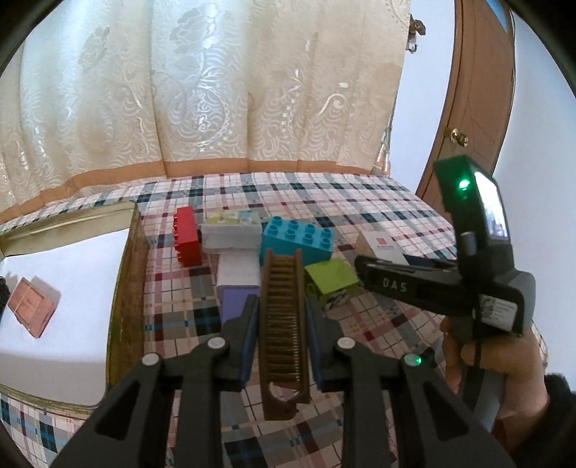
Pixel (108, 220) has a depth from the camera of nineteen centimetres.
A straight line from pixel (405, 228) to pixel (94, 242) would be forty-four centimetres long.
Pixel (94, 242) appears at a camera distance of nineteen centimetres.
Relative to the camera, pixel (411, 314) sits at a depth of nineteen centimetres.
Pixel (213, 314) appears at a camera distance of seventeen centimetres.
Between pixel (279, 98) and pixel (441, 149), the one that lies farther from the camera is pixel (441, 149).
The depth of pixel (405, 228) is thirty-two centimetres.
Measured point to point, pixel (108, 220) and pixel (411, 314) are thirty-four centimetres apart.
